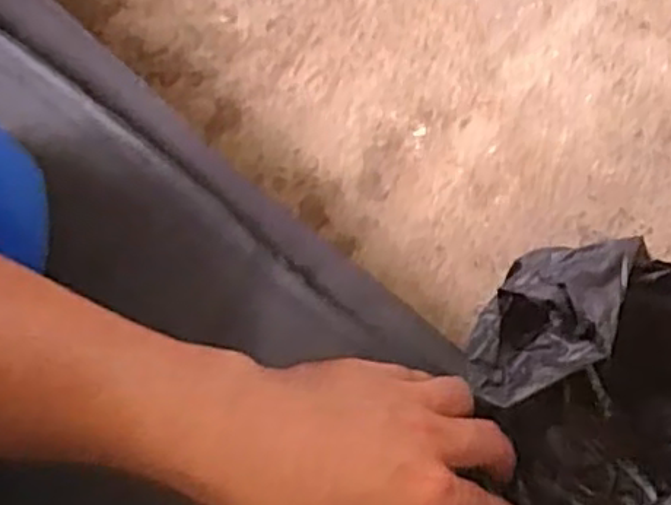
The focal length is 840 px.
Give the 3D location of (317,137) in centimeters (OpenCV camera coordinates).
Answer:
(-1.2, -8.4, 62.3)

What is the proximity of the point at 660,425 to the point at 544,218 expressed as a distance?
0.157 meters

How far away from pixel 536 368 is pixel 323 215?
0.228 meters

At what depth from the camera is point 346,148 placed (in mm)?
615

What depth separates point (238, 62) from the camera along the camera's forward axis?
0.641 m

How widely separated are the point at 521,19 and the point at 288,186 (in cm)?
21.6

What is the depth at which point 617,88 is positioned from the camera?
596 mm

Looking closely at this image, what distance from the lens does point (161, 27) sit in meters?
0.660

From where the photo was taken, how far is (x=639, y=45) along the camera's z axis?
0.601m

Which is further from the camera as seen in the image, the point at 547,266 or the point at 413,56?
the point at 413,56

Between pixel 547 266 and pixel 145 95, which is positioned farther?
pixel 145 95

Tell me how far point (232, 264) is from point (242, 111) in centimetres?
14.7

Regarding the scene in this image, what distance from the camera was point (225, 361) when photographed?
38.6cm

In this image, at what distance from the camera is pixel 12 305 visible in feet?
1.241

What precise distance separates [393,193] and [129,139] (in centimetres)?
17.5

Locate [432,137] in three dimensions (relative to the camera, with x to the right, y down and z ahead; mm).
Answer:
(71, -84, 613)

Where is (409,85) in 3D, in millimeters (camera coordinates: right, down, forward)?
(54, -125, 623)

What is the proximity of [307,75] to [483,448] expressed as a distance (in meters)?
0.327

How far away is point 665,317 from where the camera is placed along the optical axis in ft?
1.717

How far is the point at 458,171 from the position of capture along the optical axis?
0.602 m
